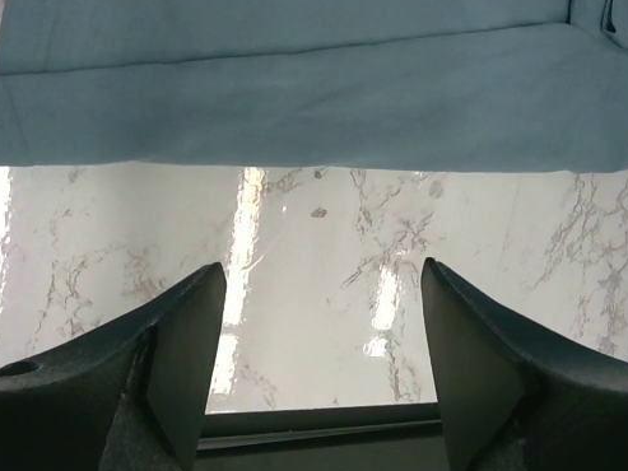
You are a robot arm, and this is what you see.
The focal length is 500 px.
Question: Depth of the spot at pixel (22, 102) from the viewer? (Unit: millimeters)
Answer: Estimated at 241 millimeters.

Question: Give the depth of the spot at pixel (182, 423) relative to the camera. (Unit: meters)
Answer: Somewhere near 0.110 meters.

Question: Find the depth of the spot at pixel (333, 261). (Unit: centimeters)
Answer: That's 33.7 centimeters.

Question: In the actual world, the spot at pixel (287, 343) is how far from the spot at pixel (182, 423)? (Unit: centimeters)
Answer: Estimated: 22.9 centimeters.

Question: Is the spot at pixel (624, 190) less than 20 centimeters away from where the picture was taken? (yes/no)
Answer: no

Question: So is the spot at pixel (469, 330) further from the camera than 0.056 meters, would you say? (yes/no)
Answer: yes

